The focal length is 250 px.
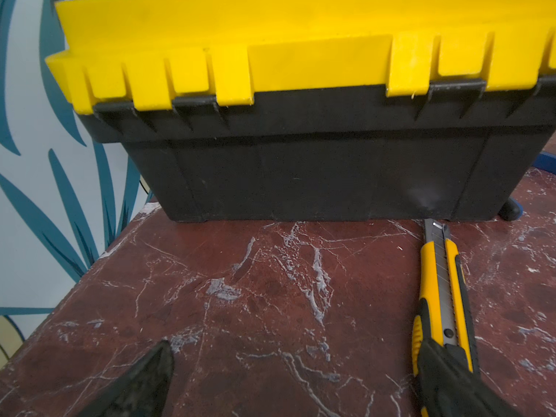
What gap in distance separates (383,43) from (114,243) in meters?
0.294

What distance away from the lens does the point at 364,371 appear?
15.6 cm

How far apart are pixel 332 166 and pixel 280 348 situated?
5.22 inches

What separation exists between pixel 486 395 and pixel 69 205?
36.0cm

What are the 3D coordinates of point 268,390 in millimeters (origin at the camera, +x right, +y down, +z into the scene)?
(-6, 110, 158)

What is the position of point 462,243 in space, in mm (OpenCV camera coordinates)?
(167, 30, 211)

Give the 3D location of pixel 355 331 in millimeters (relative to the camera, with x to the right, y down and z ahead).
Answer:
(56, 83, 174)

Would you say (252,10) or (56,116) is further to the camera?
(56,116)

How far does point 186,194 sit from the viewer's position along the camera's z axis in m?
0.240

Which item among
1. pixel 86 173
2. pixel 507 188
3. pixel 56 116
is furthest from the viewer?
pixel 86 173

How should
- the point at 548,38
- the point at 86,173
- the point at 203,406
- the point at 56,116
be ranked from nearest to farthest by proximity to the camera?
1. the point at 548,38
2. the point at 203,406
3. the point at 56,116
4. the point at 86,173

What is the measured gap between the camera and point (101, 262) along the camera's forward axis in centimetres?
25.6

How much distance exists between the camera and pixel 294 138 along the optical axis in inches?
7.08

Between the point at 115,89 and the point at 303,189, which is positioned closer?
the point at 115,89

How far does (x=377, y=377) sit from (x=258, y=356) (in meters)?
0.080

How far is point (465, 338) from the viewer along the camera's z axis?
0.145 metres

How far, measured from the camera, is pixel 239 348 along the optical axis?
17.9cm

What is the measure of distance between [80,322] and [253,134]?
0.202 meters

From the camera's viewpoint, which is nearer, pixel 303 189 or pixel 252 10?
pixel 252 10

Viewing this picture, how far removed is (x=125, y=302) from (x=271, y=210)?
0.146 metres

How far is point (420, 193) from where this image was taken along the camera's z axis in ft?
0.667

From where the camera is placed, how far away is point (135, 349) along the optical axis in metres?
0.190

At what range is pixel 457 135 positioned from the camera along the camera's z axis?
16.0 centimetres
